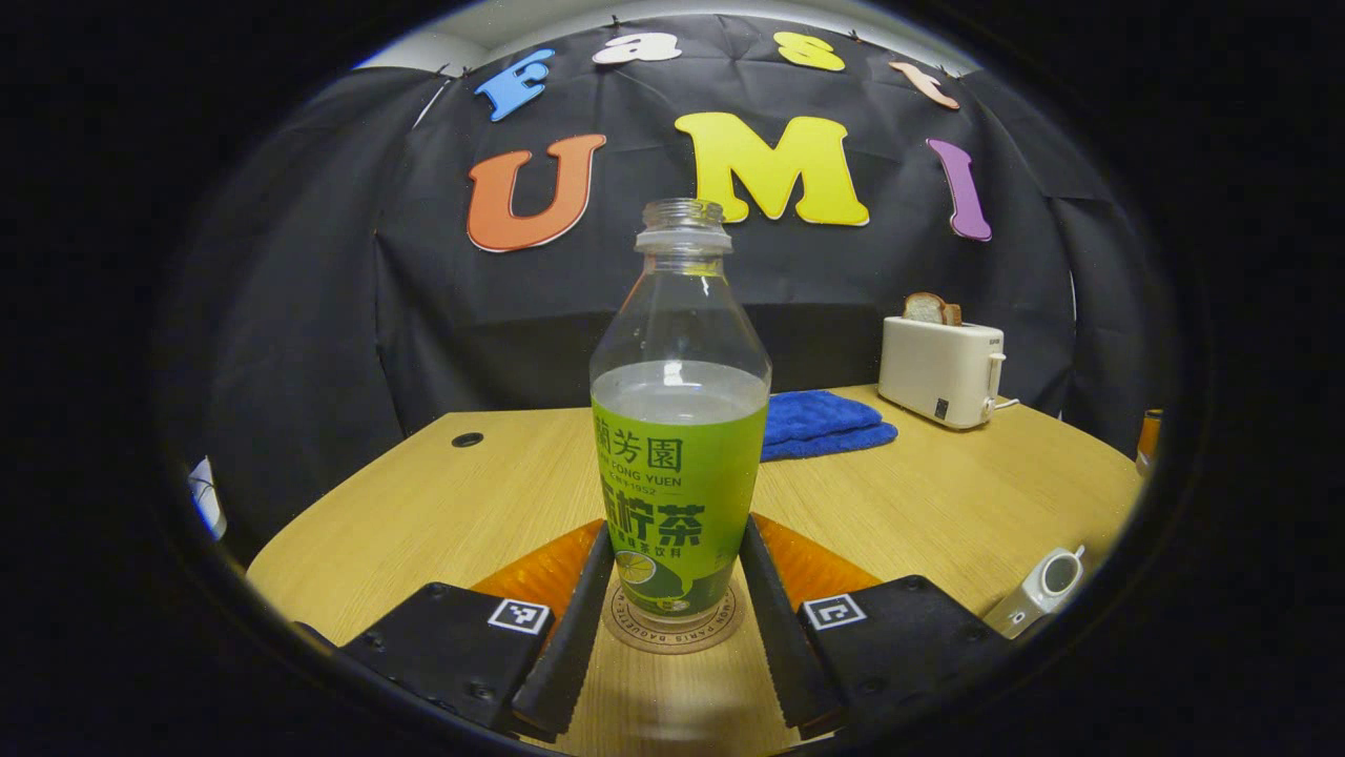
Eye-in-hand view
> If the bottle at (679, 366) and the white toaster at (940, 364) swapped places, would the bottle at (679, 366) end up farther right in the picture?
yes
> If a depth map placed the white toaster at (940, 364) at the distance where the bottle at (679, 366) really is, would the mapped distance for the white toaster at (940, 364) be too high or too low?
too low
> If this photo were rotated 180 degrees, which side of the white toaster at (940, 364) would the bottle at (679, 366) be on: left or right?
right
